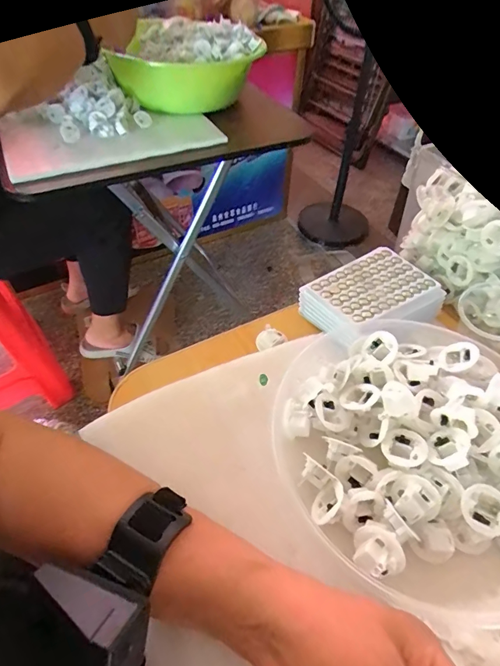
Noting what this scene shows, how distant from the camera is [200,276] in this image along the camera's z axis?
54.94 inches

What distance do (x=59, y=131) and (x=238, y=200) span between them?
926 mm

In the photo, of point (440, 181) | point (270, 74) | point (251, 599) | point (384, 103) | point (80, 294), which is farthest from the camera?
point (384, 103)

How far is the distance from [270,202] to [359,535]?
5.176 feet

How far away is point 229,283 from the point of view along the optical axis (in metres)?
1.481

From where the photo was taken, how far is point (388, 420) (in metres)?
0.311

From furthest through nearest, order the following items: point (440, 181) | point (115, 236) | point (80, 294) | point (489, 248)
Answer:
point (80, 294)
point (115, 236)
point (440, 181)
point (489, 248)

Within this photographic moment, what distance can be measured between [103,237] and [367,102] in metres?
1.514

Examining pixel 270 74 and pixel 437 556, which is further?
pixel 270 74

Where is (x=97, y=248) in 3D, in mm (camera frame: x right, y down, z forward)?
(-414, -228, 1072)

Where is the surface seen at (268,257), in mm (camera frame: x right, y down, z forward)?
(74, -306, 1594)

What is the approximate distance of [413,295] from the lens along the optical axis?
41.2 cm

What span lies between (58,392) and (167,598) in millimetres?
1165

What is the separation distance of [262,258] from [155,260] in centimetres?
41.7

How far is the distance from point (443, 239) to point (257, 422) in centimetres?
28.2

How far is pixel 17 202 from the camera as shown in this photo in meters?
0.633

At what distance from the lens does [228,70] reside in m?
0.772

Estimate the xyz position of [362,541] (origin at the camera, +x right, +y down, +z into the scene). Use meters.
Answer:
(0.076, 0.142, 0.269)

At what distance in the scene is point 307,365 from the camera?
34.4 centimetres

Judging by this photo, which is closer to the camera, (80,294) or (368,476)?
(368,476)

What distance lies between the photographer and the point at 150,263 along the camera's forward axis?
4.996 ft

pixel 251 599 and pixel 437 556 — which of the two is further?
pixel 437 556

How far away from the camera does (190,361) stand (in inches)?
15.97
